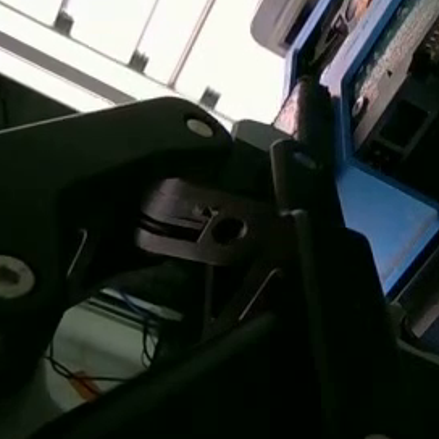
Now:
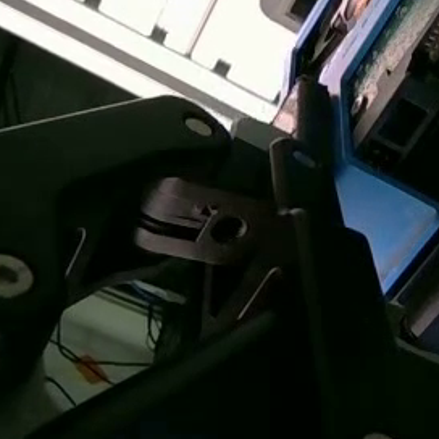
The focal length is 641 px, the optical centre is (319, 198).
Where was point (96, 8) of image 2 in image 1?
[67, 34]
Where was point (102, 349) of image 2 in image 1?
[96, 364]
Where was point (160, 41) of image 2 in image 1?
[140, 69]
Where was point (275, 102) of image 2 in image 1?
hidden
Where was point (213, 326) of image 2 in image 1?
on the gripper
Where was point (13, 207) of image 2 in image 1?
on the gripper
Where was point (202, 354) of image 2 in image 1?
on the gripper
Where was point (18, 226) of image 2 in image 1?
on the gripper
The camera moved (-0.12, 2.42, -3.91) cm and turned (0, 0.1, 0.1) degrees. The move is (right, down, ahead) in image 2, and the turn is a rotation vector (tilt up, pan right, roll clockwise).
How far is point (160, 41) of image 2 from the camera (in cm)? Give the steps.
Same point in image 1: (140, 69)
Lens distortion: small
Without the rotation = (140, 69) rotated by (0, -0.1, -0.1) degrees = (139, 69)
Shift in y = 69 - 41 = 28 px
Pixels from centre = 69 - 198 = -129 px
Depth = (focal length * move down - pixels from centre * move ahead) / shift = (641 * 2.42 - (-129) * (-3.91)) / 28 = (1551.22 - 504.39) / 28 = 1046.83 / 28 = 37.4 cm
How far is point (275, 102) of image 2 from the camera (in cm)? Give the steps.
Same point in image 1: hidden, so can't triangulate
Estimated depth ≈ 38.3 cm
